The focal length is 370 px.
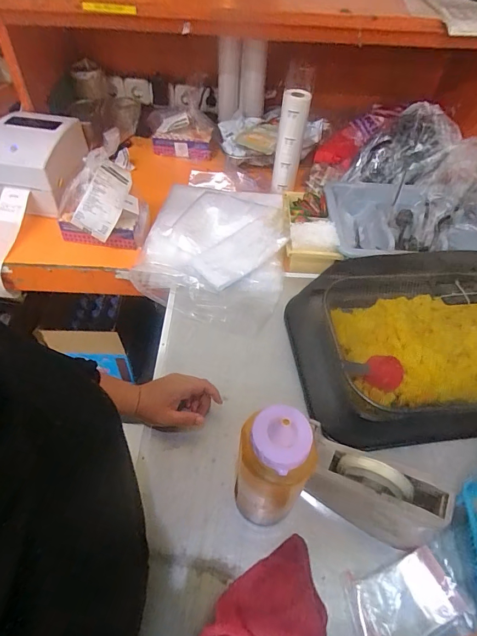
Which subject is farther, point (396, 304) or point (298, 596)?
point (396, 304)

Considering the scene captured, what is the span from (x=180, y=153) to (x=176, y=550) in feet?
3.523

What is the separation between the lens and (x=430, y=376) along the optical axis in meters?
0.622

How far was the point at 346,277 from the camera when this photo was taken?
0.785 metres

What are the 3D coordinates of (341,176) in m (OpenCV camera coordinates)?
(0.282, -0.388, 1.022)

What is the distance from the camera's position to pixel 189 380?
22.77 inches

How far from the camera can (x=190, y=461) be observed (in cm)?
55.6

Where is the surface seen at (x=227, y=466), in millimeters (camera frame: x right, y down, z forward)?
(-17, 220, 552)

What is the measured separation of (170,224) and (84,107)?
0.702m

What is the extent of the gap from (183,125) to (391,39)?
60.6 centimetres

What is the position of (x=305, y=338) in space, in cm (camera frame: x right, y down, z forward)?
(12.5, 3.8, 70.1)

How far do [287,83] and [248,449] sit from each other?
0.895 metres

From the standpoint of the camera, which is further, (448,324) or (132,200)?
(132,200)

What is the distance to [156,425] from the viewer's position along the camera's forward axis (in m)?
0.579

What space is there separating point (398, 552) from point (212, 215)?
29.77 inches

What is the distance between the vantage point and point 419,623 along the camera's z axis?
43.8 centimetres

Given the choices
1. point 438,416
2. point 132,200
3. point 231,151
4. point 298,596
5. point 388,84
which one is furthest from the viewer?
point 388,84

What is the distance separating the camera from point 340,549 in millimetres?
494

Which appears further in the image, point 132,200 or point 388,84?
point 388,84

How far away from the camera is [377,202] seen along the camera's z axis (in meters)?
0.935

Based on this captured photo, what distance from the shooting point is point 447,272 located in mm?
706

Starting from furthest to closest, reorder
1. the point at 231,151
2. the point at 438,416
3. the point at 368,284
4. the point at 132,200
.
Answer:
the point at 231,151 > the point at 132,200 > the point at 368,284 > the point at 438,416

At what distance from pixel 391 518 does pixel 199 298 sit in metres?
0.475
